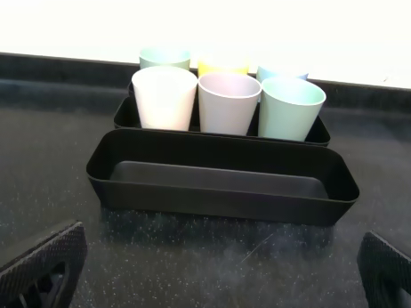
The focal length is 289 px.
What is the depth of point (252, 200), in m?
0.297
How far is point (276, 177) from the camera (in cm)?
37.4
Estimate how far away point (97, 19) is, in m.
0.537
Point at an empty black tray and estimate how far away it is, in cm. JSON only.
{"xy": [223, 175], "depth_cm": 36.7}
